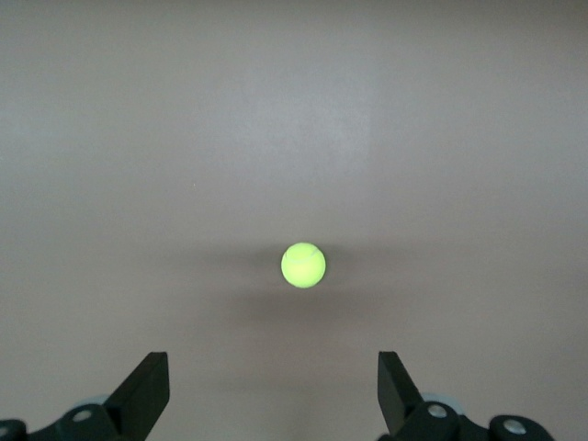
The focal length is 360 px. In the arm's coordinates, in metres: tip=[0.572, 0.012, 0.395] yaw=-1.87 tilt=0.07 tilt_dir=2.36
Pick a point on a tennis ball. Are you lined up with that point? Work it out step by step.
Tennis ball: pixel (303, 261)
Going straight down, the gripper lands at: (299, 226)
Error right in the image ≈ 0.007 m
Error up in the image ≈ -0.041 m
Image right, in the arm's axes = (cos(yaw), sin(yaw)) = (cos(-1.87), sin(-1.87)) = (-0.295, -0.956)
Image up, in the arm's axes = (-sin(yaw), cos(yaw)) = (0.956, -0.295)
Move = error right * image right + error up * image up = 0.007 * (-0.295, -0.956) + (-0.041) * (0.956, -0.295) = (-0.041, 0.005) m
New position = tip + move = (0.572, 0.012) + (-0.041, 0.005) = (0.531, 0.017) m
Length of the move = sqrt((-0.041)^2 + 0.005^2) = 0.041 m
Lined up (within 0.02 m)? 0.041 >= 0.02, so no
